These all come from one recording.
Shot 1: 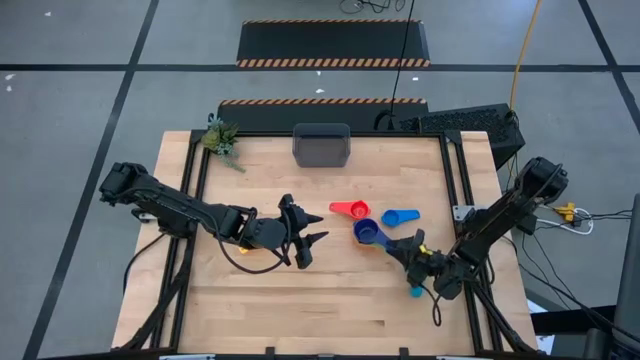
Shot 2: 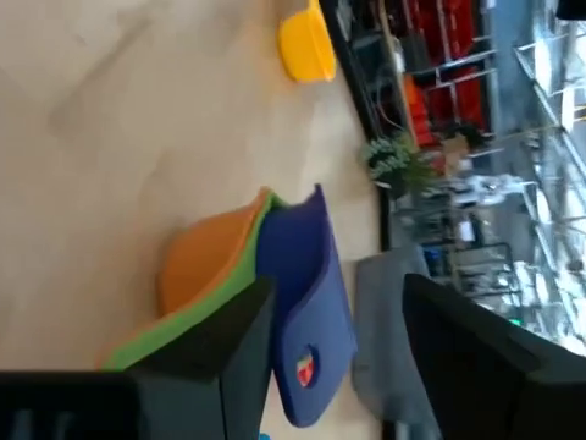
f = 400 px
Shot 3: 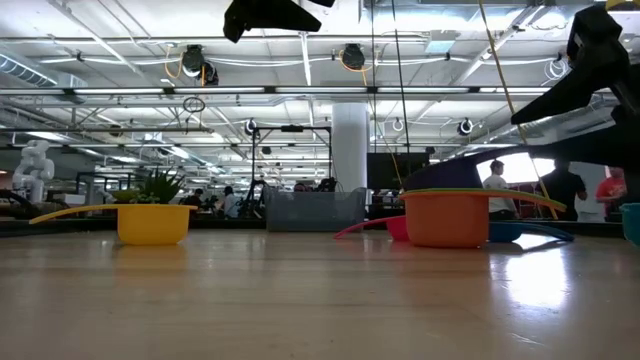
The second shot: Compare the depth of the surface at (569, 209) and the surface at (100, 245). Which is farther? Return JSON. {"estimate": "surface at (569, 209)"}
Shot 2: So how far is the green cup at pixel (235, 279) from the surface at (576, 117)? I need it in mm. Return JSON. {"estimate_mm": 4953}
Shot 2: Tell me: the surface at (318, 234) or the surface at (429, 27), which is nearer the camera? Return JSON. {"estimate": "surface at (318, 234)"}
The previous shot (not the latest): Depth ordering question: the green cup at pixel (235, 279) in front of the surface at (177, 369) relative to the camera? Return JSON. {"estimate": false}
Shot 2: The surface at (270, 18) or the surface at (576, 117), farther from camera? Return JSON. {"estimate": "surface at (576, 117)"}
